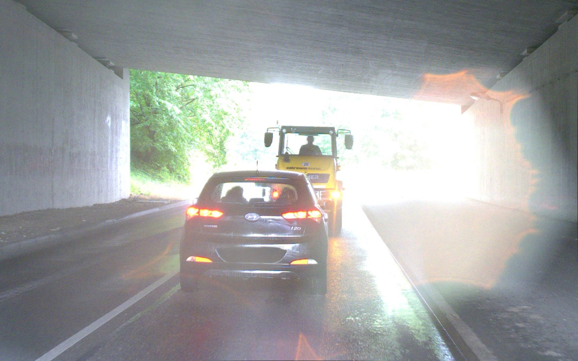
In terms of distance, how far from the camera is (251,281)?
1118 cm

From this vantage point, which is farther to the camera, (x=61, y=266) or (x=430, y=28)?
(x=430, y=28)

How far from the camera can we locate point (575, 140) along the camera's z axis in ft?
87.2

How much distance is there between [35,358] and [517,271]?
785 cm

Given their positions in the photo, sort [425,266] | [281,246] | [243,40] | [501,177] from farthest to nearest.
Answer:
[501,177] > [243,40] > [425,266] > [281,246]

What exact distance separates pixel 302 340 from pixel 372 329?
1034 mm

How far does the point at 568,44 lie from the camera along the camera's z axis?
2732 centimetres

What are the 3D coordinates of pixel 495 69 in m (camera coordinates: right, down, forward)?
(7.49, -3.84, 37.11)

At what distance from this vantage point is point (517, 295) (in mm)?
11419

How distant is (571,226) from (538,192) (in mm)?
7684

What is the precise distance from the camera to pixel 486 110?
42919mm

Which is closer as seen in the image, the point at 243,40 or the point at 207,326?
the point at 207,326

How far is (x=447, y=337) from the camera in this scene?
9255mm

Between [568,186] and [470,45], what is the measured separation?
7.00 m

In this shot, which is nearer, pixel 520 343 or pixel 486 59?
pixel 520 343

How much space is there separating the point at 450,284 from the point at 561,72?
56.2 ft

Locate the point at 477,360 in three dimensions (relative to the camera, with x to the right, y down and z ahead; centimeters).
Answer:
(145, 138, 782)

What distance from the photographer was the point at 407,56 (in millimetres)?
34976

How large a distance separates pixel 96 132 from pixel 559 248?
19.4 m

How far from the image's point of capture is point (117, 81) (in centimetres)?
3659

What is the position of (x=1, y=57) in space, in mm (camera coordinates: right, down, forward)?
(-6682, -2790, 24140)

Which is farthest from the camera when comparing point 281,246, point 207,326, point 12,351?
point 281,246

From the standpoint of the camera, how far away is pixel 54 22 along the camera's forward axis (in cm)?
2855
